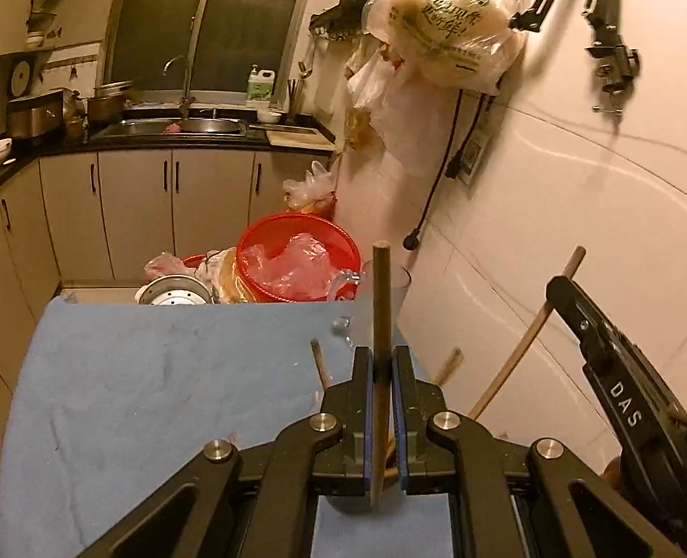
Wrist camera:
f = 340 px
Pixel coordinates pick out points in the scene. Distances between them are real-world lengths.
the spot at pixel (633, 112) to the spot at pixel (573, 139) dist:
10.8 cm
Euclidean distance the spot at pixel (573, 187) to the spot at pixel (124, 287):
186.6 cm
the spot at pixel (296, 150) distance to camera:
134.7 cm
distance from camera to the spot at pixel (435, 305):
71.1 cm
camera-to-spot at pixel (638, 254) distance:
28.6 cm
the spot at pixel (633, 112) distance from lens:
26.0 cm
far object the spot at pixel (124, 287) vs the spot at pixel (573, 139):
the spot at pixel (124, 287)
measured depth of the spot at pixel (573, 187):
37.5 cm
